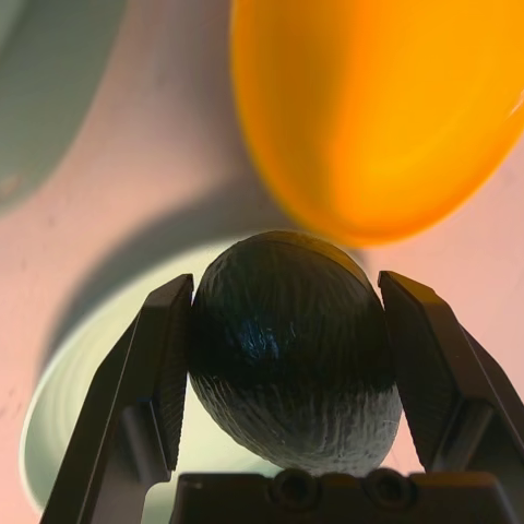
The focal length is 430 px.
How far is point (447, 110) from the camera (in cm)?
22.8
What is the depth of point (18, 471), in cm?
21.9
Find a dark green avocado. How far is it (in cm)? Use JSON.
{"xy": [292, 370], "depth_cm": 10.1}
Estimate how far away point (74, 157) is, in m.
0.162
